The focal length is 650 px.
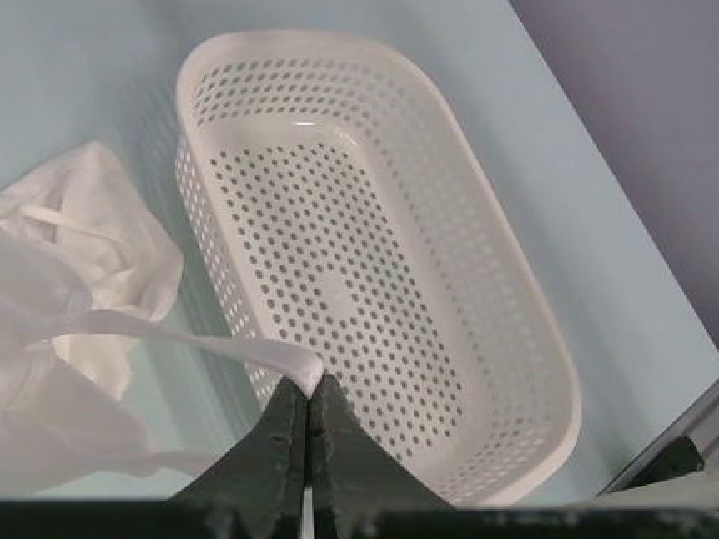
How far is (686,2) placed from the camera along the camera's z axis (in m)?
0.767

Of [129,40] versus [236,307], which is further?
[129,40]

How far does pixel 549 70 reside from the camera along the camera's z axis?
0.841 meters

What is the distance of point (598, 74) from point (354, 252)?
0.494m

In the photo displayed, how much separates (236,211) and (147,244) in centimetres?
7.6

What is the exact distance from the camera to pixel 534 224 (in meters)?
0.693

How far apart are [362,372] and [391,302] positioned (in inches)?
2.80

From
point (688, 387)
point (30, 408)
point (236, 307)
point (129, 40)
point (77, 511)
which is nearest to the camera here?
point (77, 511)

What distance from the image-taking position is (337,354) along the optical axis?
488 mm

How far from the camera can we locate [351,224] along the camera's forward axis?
0.550 m

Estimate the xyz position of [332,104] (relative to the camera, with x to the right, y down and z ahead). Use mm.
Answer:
(-23, -139, 559)

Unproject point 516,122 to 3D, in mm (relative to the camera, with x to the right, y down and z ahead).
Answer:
(174, -163, 752)

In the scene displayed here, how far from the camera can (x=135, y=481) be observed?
38.5 cm

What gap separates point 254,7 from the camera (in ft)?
1.968

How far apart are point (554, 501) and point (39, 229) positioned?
45.7 cm

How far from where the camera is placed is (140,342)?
414 millimetres

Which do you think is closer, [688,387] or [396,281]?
[396,281]

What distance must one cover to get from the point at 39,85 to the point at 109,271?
5.73 inches

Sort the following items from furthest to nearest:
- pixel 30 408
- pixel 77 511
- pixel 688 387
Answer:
pixel 688 387 > pixel 30 408 > pixel 77 511

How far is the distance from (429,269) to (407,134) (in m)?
0.116

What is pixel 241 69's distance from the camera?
470 mm

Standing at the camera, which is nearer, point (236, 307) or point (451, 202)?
point (236, 307)

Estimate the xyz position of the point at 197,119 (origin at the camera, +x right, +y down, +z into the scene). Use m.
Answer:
(-0.120, -0.111, 0.483)
